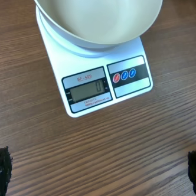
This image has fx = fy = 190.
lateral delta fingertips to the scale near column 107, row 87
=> 0.004m to the right.
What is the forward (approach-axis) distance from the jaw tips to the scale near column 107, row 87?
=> 0.202m.
